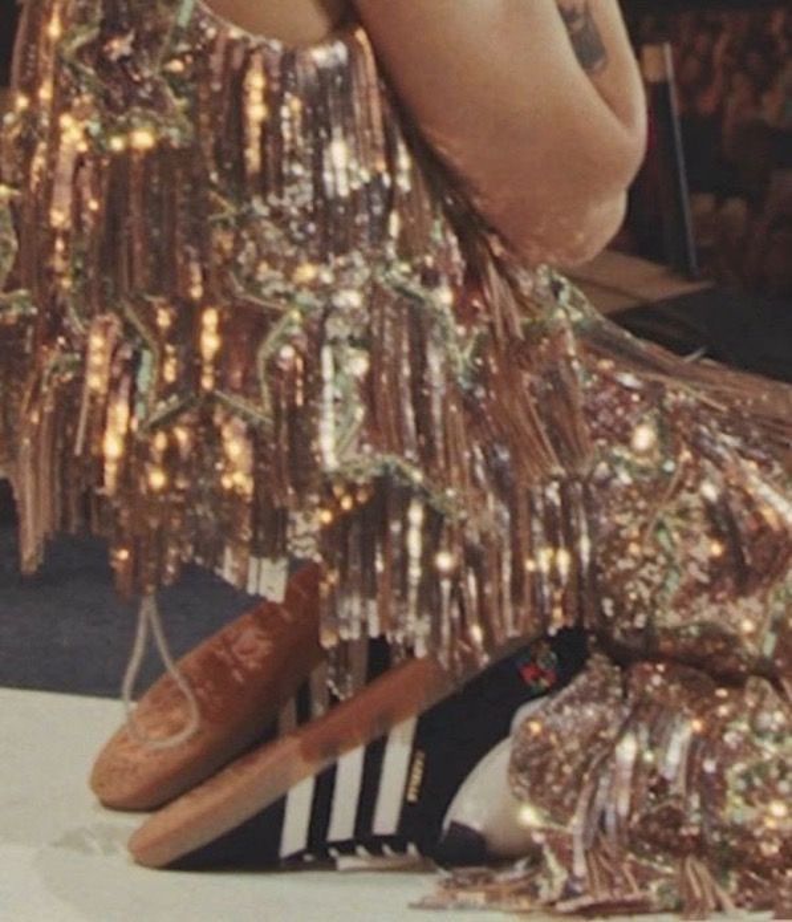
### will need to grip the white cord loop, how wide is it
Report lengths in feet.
0.1ft or so.

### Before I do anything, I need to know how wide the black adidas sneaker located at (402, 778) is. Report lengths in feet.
I'd say 0.4ft.

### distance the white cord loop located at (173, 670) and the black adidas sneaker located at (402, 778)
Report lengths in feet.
Just about 0.6ft.

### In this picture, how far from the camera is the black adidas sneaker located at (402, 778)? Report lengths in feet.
Depth: 5.4ft.

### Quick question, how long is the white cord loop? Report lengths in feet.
I'd say 0.3ft.

